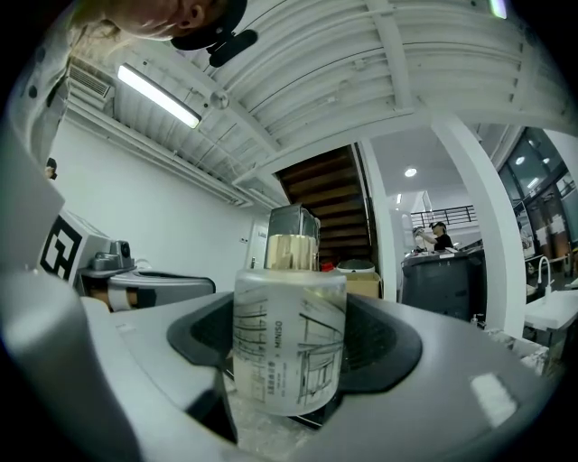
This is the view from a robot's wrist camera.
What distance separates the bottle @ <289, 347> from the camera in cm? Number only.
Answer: 6
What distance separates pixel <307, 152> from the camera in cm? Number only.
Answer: 161
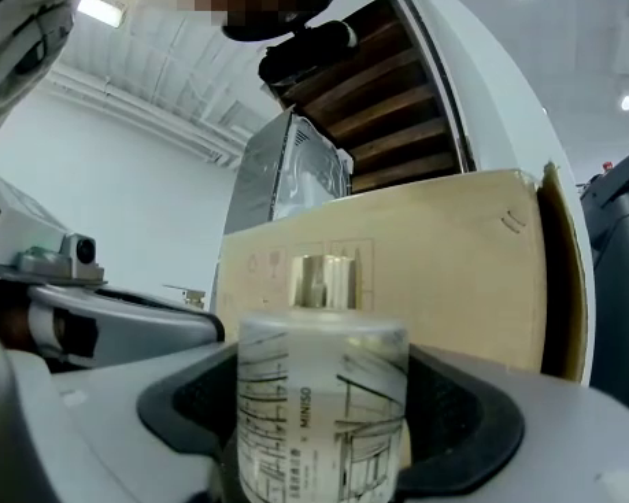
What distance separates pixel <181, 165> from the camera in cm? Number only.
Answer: 221
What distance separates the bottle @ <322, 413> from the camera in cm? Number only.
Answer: 6
